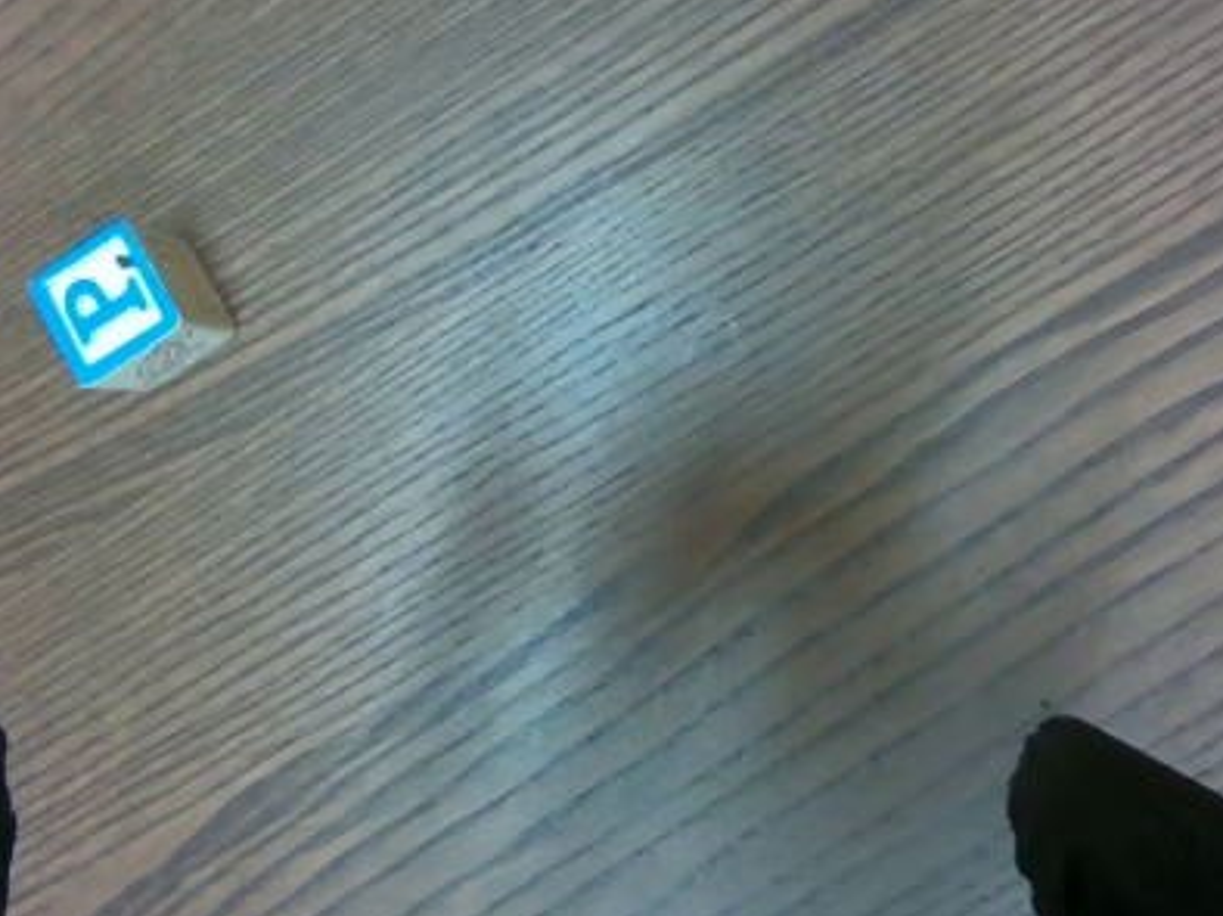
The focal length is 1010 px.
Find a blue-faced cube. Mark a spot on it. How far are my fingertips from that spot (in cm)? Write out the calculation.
Where the fingertips would meet: pixel (532, 766), depth ≈ 9.5 cm
Blue-faced cube: pixel (125, 296), depth ≈ 23.3 cm
Ahead = object depth - fingertip depth = 23.3 - 9.5 = 13.8 cm
Right of the fingertips ≈ -9.4 cm
Down from the fingertips ≈ -5.8 cm
Total distance = sqrt(ahead^2 + right^2 + down^2) = sqrt(13.8^2 + (-9.4)^2 + (-5.8)^2) = 17.7 cm
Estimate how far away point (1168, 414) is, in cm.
22.6
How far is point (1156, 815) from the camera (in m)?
0.075
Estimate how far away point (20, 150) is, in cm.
27.0
